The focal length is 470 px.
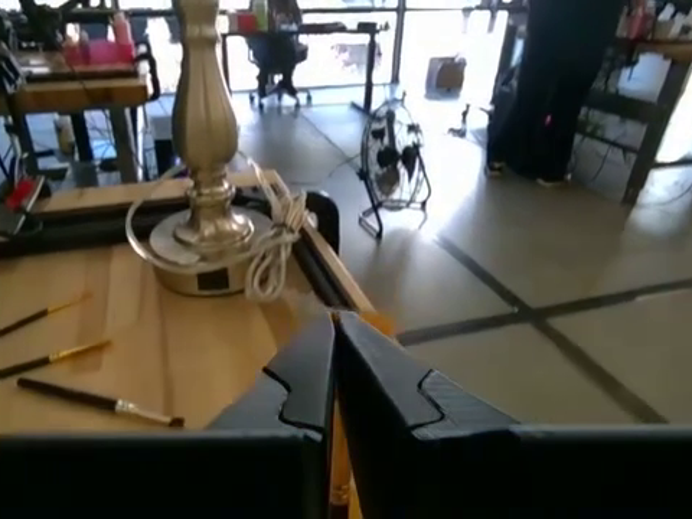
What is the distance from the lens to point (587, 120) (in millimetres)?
3074

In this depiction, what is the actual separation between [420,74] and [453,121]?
860mm

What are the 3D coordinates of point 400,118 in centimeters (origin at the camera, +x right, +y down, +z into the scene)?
(27.4, -73.3, 247.5)

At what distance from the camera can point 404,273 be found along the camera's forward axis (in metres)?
2.027

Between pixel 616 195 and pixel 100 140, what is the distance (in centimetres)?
311.6

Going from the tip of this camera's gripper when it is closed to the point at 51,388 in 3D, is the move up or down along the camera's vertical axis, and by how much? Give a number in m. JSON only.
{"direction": "down", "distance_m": 0.072}

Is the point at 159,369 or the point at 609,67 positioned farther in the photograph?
the point at 609,67

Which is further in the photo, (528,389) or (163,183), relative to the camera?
(528,389)

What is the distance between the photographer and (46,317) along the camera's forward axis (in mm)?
378

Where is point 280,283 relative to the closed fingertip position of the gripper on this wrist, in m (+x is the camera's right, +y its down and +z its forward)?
(-0.057, 0.003, 0.291)

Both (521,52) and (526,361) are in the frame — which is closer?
(526,361)

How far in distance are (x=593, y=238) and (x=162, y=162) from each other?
6.783 ft

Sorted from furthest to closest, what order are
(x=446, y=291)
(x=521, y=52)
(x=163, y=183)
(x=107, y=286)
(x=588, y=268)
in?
1. (x=521, y=52)
2. (x=588, y=268)
3. (x=446, y=291)
4. (x=163, y=183)
5. (x=107, y=286)

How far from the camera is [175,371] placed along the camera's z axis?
1.096 feet

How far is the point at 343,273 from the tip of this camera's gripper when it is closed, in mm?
325

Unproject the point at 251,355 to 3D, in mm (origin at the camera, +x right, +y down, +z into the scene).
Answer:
(-73, 73, 355)

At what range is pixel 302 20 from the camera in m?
3.683

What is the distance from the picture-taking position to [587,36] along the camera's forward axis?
275.2 centimetres

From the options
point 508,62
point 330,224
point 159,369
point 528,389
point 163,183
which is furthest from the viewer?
point 508,62

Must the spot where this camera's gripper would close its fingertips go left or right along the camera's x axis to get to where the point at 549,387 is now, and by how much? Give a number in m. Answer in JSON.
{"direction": "right", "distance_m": 0.615}

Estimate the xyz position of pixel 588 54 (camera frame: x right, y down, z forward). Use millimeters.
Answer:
(1376, -1173, 2794)

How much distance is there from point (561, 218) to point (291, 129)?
2179 millimetres

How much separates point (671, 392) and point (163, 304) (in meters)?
1.617

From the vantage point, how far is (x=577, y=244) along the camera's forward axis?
2.322 metres

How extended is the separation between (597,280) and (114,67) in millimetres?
2036

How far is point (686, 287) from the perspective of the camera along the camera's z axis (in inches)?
79.93

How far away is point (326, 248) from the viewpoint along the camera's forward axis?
473 millimetres
